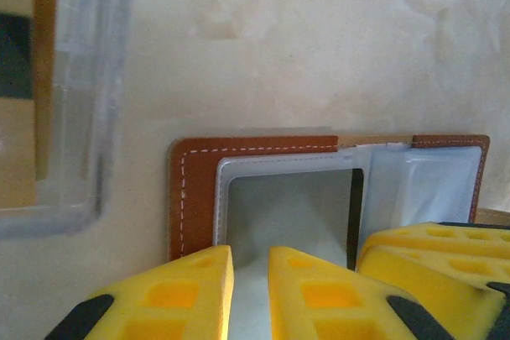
How much does the wrist need to advance for the fingertips to be even with the framed pocket at (289, 210)? (in cm)
1.5 centimeters

How far to the left or right of where the gripper is pointing is the tan-gold card at (17, 80)? (in cm)
left: 4.6 centimeters

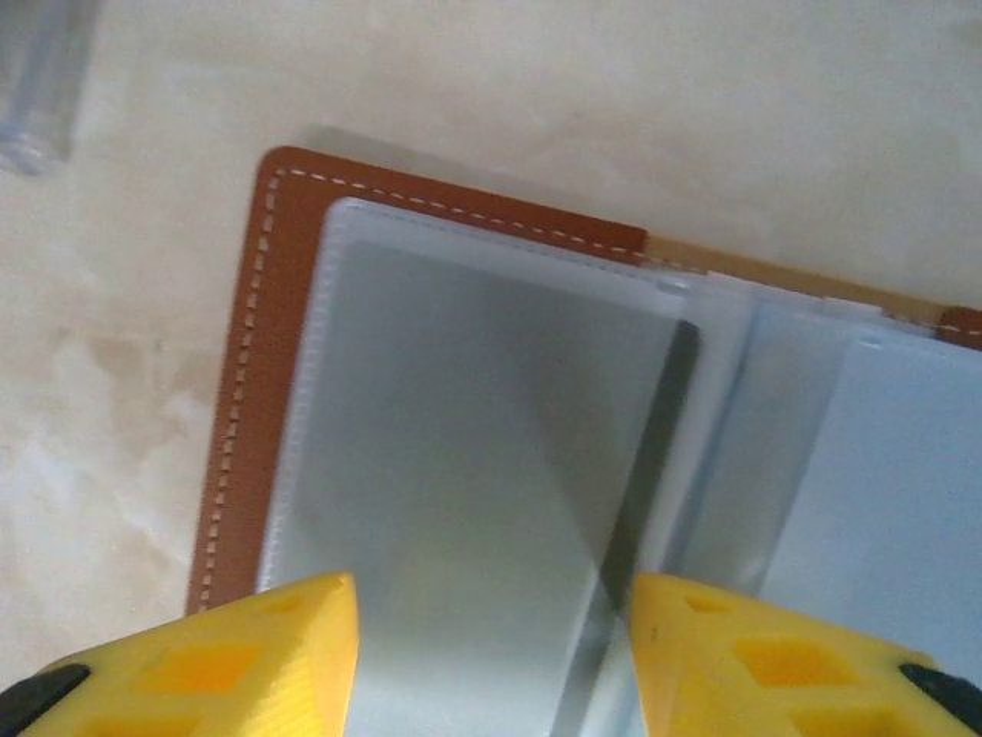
How much does the wrist need to advance for the fingertips to be even with the open brown card holder at (253, 399)? (in cm)
1.7 centimeters

How far to the left or right of where the gripper is pointing is the open brown card holder at (253, 399)? (in cm)
left: 3.9 centimeters

